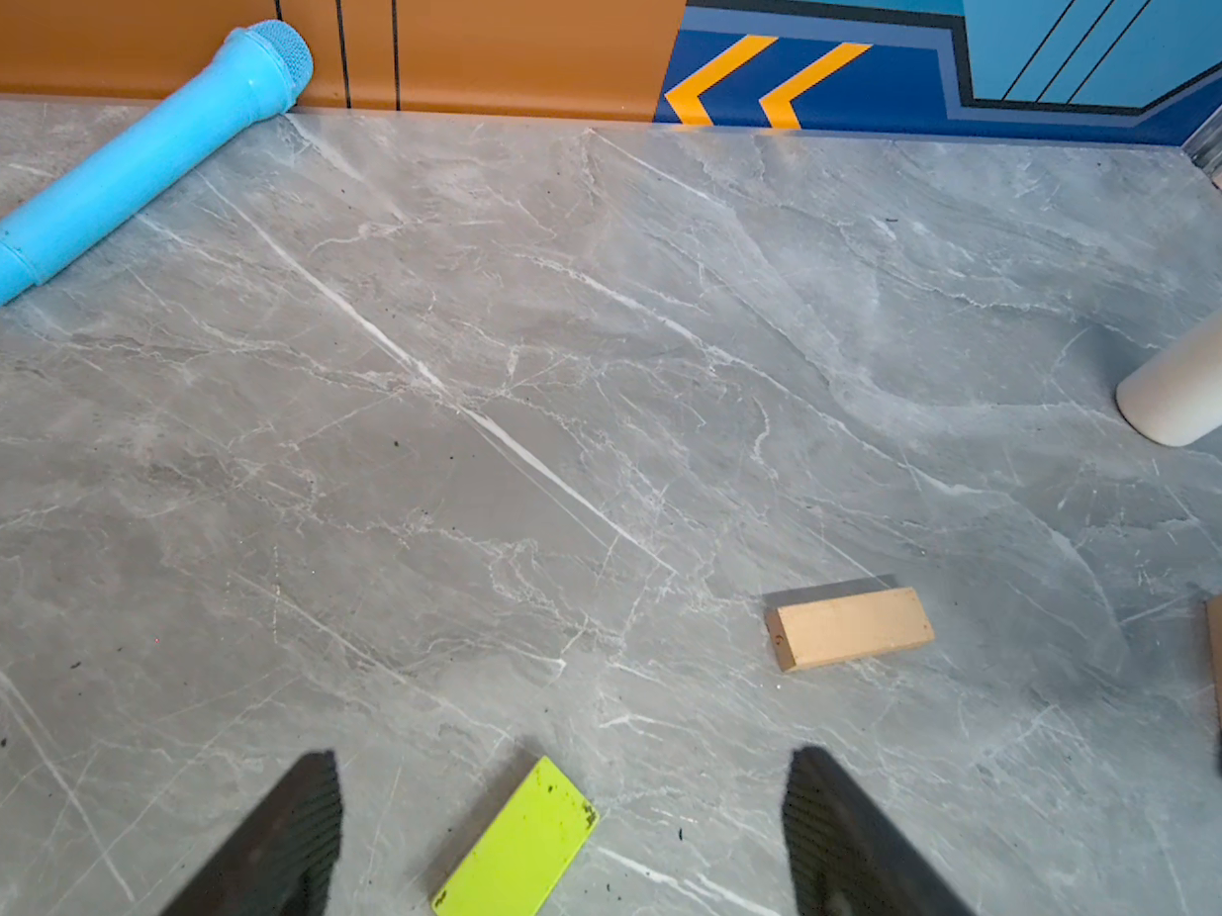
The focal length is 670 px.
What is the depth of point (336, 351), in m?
0.357
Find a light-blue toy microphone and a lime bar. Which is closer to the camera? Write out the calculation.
Light-blue toy microphone: pixel (248, 87), depth ≈ 40.6 cm
Lime bar: pixel (493, 895), depth ≈ 23.4 cm
Comparison: 23.4 < 40.6
Closer to the camera: lime bar
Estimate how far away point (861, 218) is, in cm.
49.5
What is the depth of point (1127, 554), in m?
0.376
